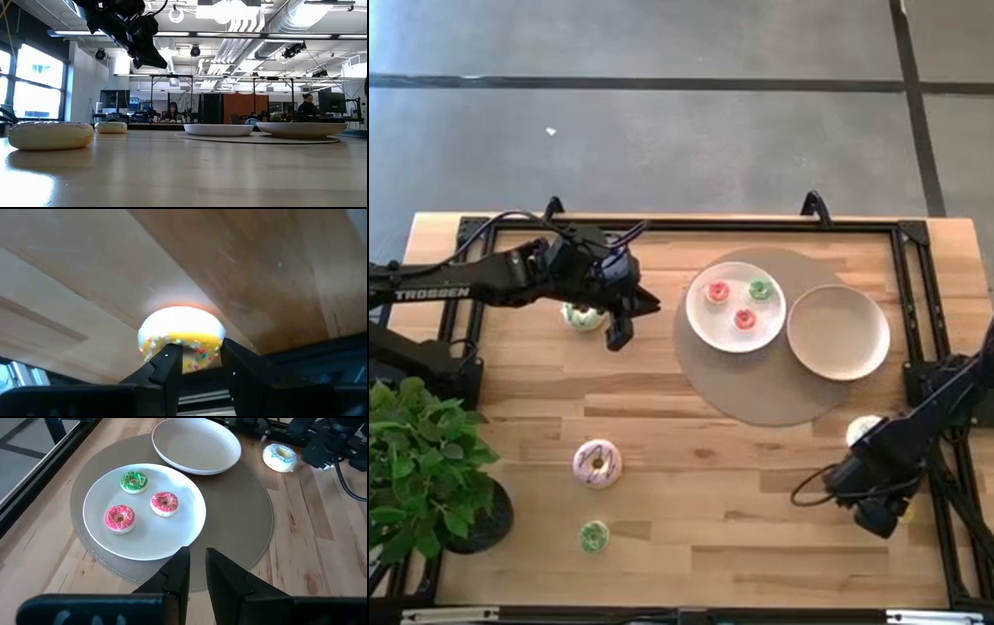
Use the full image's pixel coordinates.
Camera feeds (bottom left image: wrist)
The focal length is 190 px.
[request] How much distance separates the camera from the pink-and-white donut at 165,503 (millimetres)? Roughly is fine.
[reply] 337 mm.
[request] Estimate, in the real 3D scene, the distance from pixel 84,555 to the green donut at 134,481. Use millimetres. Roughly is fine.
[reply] 152 mm.
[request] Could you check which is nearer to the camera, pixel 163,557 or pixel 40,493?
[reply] Pixel 163,557.
